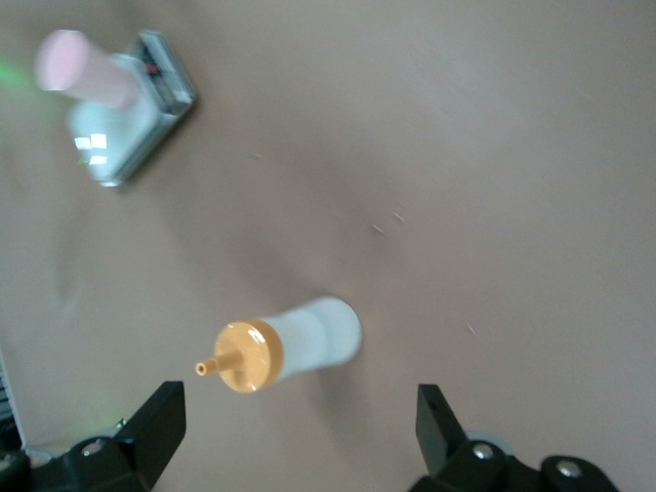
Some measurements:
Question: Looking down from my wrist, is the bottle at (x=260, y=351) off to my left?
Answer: yes

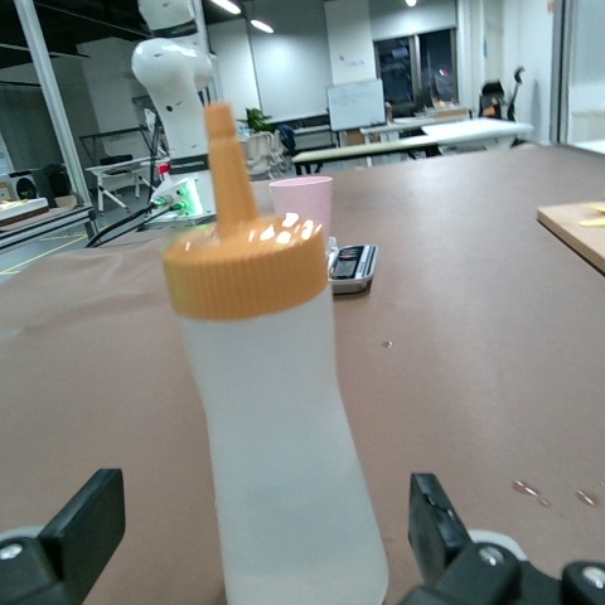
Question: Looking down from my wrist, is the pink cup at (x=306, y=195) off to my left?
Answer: no

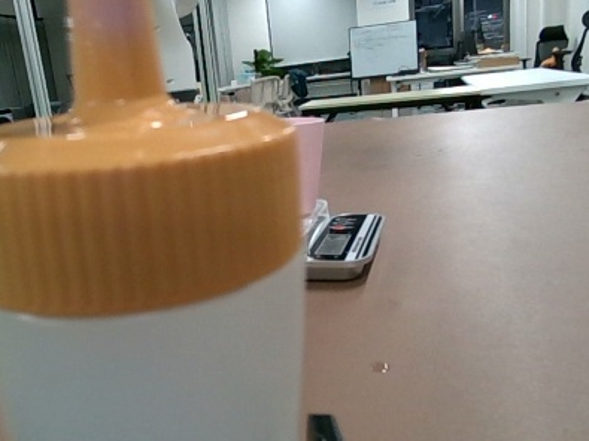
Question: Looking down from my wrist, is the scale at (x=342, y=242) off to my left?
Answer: no

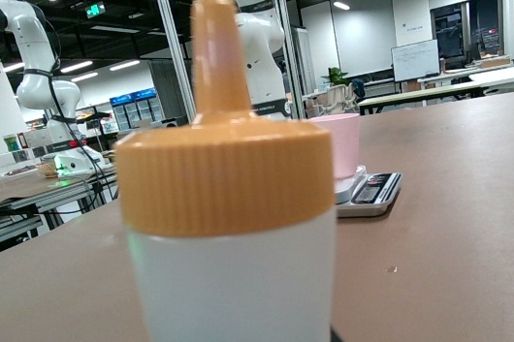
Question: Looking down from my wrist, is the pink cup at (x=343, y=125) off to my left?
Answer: no

